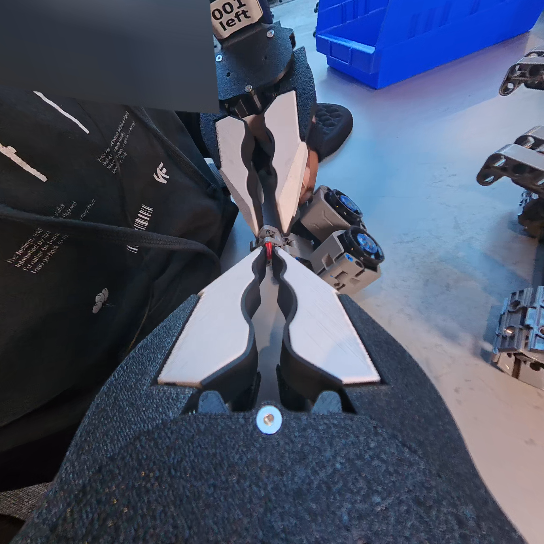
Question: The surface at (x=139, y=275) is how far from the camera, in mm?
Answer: ~179 mm.

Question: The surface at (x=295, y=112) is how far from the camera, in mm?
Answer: ~162 mm.

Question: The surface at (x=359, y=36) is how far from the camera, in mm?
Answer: ~454 mm.

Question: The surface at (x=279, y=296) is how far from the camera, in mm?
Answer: ~115 mm.

